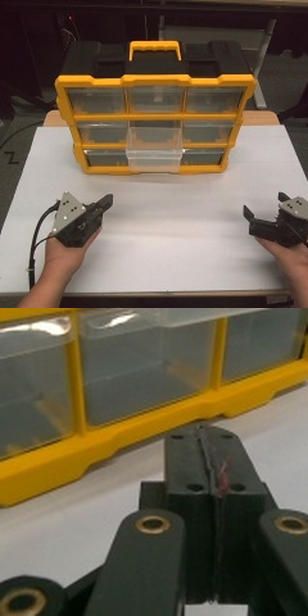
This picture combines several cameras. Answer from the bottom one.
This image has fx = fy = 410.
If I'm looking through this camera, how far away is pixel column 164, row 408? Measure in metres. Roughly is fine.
Approximately 0.30 m.
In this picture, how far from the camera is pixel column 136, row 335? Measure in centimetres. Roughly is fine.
Approximately 26 cm.
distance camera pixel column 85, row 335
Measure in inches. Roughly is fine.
Approximately 9 in.
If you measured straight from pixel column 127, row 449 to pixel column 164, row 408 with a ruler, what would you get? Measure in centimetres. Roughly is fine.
Approximately 4 cm.
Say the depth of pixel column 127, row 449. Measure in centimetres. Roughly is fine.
Approximately 30 cm.
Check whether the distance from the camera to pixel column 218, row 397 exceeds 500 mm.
No.
